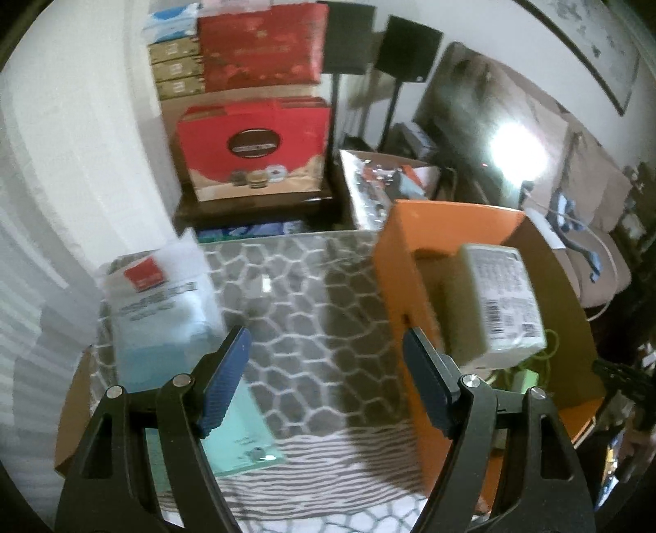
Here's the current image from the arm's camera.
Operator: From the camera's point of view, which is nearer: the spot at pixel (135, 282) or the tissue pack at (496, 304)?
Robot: tissue pack at (496, 304)
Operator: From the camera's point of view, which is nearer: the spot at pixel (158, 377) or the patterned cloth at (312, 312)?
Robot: spot at pixel (158, 377)
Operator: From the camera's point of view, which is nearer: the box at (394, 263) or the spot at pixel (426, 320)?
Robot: spot at pixel (426, 320)
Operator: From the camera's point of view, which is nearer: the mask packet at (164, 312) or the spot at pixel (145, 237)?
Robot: mask packet at (164, 312)
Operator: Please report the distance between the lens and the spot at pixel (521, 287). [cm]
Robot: 21.0
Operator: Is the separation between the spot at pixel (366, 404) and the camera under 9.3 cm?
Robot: No.
